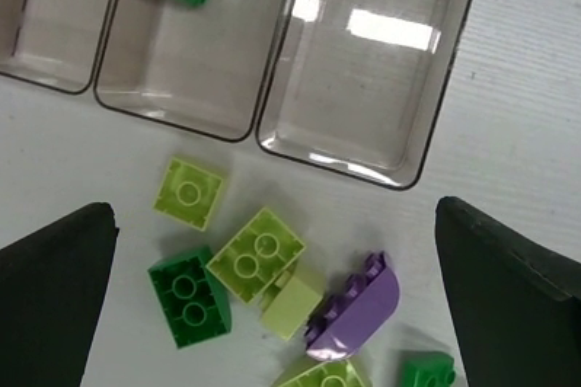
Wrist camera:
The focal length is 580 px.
Should the gripper move right or left so that it ends up farther from the purple curved brick at (351, 316)?
Left

Right or left? Which way must the small dark green plastic brick at (428, 374) be moved for it to appear horizontally centred in the photo?
Left

Picture the gripper moving 5 cm forward the way it points: would its fingertips end up past the purple curved brick at (351, 316)?
Yep

